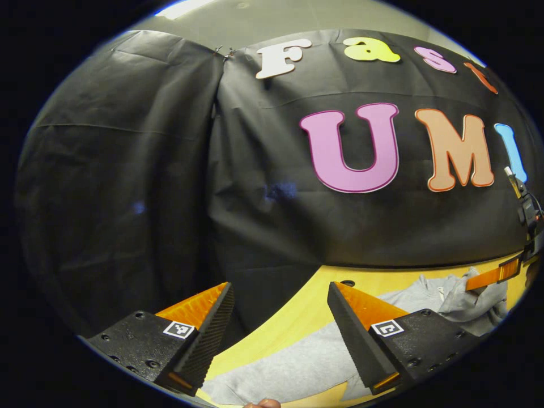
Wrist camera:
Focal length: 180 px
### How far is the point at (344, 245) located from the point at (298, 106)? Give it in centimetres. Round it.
60

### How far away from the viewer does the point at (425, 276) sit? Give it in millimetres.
393

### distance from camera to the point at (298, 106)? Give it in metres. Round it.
0.57

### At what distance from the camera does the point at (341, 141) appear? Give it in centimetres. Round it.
53

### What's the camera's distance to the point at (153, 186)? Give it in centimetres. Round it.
43

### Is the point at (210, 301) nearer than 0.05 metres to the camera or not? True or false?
false

